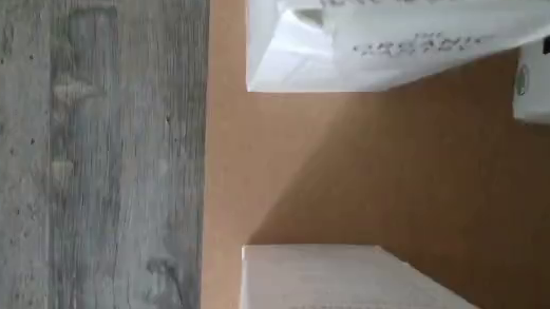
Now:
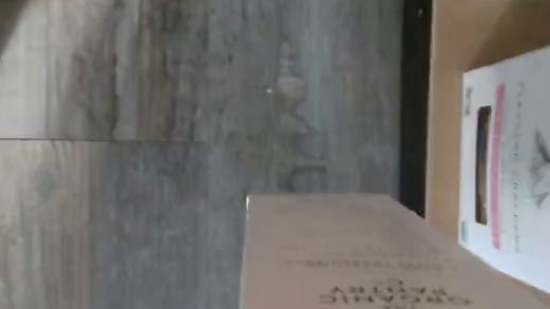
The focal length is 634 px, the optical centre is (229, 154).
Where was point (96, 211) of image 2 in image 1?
out of view
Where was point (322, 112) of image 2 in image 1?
out of view
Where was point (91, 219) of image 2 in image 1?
out of view
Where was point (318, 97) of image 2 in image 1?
out of view
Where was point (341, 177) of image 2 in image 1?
[137, 24]
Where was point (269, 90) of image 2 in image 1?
out of view
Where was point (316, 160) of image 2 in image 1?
[103, 0]
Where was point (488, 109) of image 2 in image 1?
out of view
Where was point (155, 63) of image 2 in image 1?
out of view
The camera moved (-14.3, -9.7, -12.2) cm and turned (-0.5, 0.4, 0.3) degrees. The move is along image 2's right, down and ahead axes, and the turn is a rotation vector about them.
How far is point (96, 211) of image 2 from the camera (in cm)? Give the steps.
Match in image 1: out of view, so can't triangulate
Depth by eye ≈ 48.4 cm
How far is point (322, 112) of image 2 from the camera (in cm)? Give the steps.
Match in image 1: out of view, so can't triangulate
Depth by eye ≈ 49.0 cm
